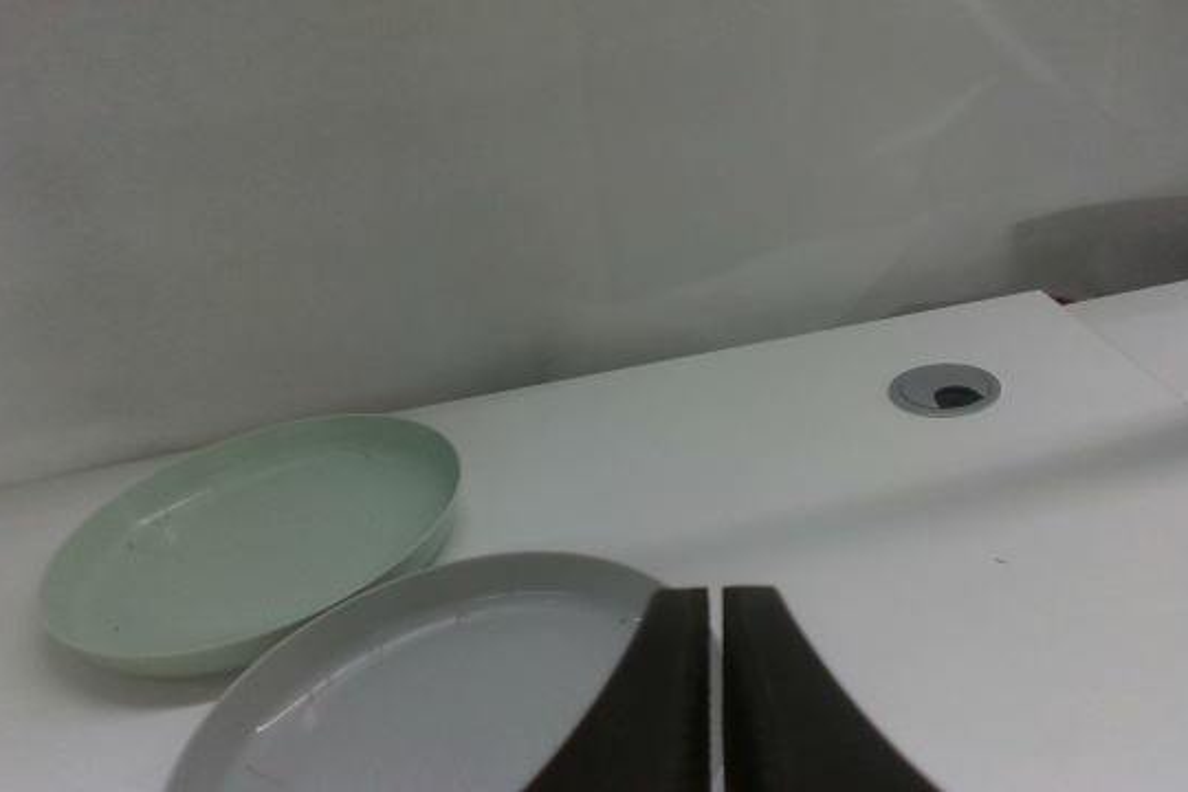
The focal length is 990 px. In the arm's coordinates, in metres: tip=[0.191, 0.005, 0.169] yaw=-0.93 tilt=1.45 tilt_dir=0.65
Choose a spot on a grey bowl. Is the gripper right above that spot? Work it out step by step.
Grey bowl: pixel (438, 683)
Going straight down, the gripper lands: below the picture
Offset right in the picture ≈ -0.111 m
Offset up in the picture ≈ 0.189 m
Picture right, in the arm's axes = (cos(yaw), sin(yaw)) = (cos(-0.93), sin(-0.93)) = (0.598, -0.802)
Picture up, in the arm's axes = (-sin(yaw), cos(yaw)) = (0.802, 0.598)
Move = offset right * picture right + offset up * picture up = -0.111 * (0.598, -0.802) + 0.189 * (0.802, 0.598) = (0.085, 0.202) m
New position = tip + move = (0.191, 0.005) + (0.085, 0.202) = (0.276, 0.207) m
Length of the move = sqrt(0.085^2 + 0.202^2) = 0.219 m
Lined up (within 0.02 m)? 0.219 >= 0.02, so no
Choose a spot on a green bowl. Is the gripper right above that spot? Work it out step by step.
Green bowl: pixel (256, 535)
Going straight down, the gripper lands: below the picture
Offset right in the picture ≈ -0.232 m
Offset up in the picture ≈ 0.314 m
Picture right, in the arm's axes = (cos(yaw), sin(yaw)) = (cos(-0.93), sin(-0.93)) = (0.598, -0.802)
Picture up, in the arm's axes = (-sin(yaw), cos(yaw)) = (0.802, 0.598)
Move = offset right * picture right + offset up * picture up = -0.232 * (0.598, -0.802) + 0.314 * (0.802, 0.598) = (0.113, 0.374) m
New position = tip + move = (0.191, 0.005) + (0.113, 0.374) = (0.304, 0.379) m
Length of the move = sqrt(0.113^2 + 0.374^2) = 0.391 m
Lined up (within 0.02 m)? 0.391 >= 0.02, so no
